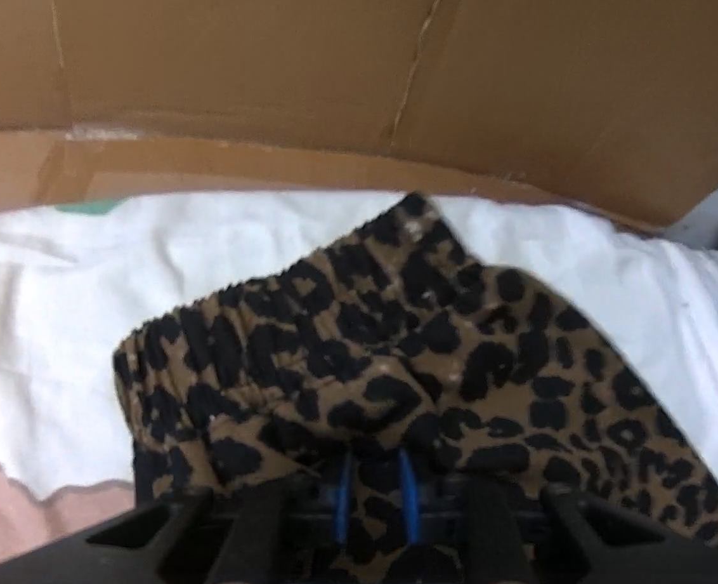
Question: Which lies at the greater depth: the white bedsheet seen at column 28, row 311 or point column 374, row 87?
Answer: point column 374, row 87

Question: how far is the white bedsheet seen at column 28, row 311 from point column 667, row 147 in real life
[m] Leave out the unit.
Answer: 0.38

Question: Let me check the distance from point column 374, row 87 to point column 711, row 151. [m] Leave out the unit.
Answer: 0.23

Question: Range to point column 667, row 147 in m? Leave out the unit.
Answer: 0.26

